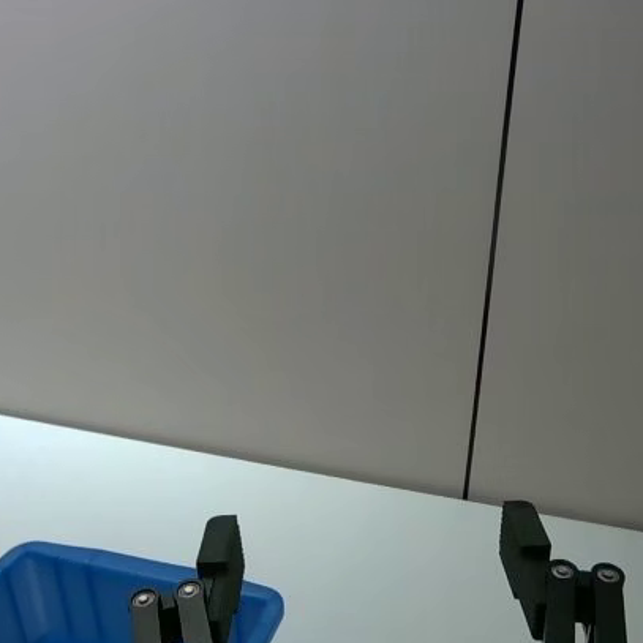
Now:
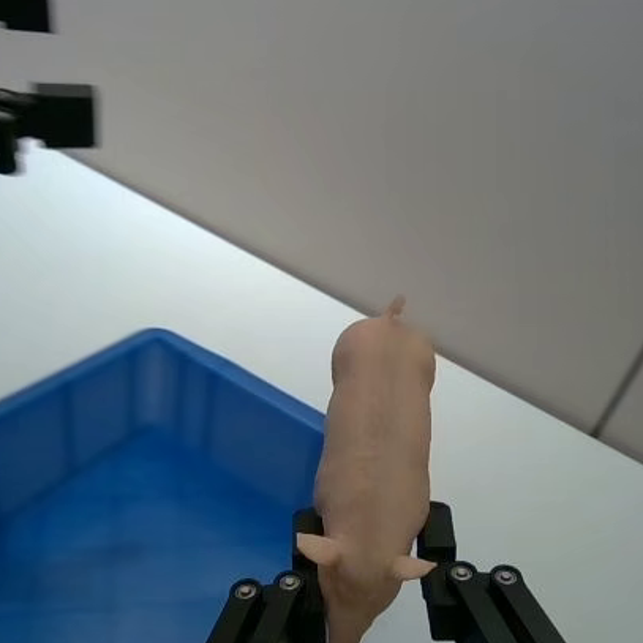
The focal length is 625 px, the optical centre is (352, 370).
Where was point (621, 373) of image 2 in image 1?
[461, 437]
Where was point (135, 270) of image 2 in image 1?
[0, 491]
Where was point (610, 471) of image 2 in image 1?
[482, 524]
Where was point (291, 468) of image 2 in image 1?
hidden
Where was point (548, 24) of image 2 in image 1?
[296, 185]
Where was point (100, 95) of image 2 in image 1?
out of view
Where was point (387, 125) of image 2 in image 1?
[197, 294]
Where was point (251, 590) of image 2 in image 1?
on the gripper
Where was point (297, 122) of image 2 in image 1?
[119, 312]
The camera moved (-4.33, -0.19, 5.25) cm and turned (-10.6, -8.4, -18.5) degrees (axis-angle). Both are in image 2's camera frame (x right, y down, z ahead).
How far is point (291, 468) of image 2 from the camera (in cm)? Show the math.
Match in image 1: hidden, so can't triangulate
Depth by eye ~ 35.5 cm
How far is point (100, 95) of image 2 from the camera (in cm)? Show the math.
Match in image 1: out of view, so can't triangulate
Depth by eye ~ 66.2 cm
